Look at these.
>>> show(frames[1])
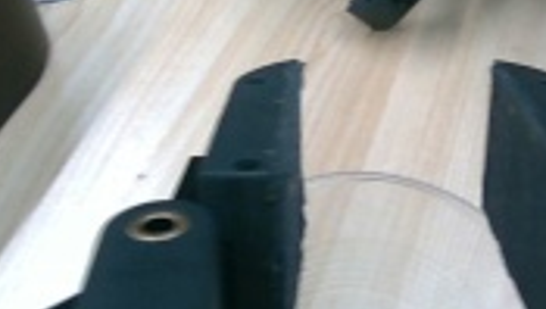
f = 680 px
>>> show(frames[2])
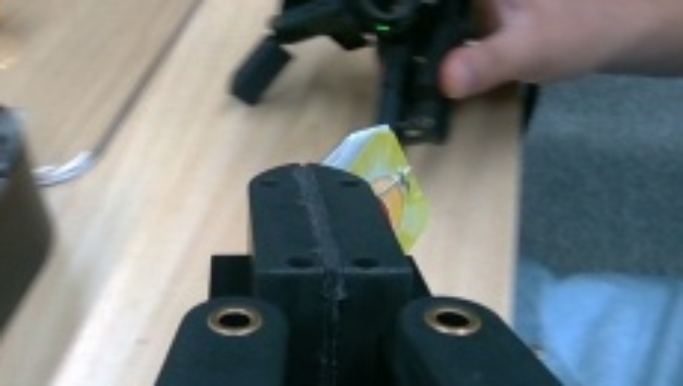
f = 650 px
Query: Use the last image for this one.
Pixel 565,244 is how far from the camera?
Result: around 1.156 m
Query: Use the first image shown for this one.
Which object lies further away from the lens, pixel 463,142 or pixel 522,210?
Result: pixel 463,142
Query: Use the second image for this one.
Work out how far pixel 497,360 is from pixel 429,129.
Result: around 0.246 m
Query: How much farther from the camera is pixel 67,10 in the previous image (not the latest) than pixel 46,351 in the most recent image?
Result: 0.050 m
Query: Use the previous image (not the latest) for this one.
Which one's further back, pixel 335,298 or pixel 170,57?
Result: pixel 170,57
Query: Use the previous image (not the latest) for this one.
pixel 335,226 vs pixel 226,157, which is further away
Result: pixel 335,226
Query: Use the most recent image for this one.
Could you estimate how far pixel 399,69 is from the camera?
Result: around 0.322 m
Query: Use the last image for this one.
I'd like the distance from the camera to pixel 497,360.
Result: around 0.073 m
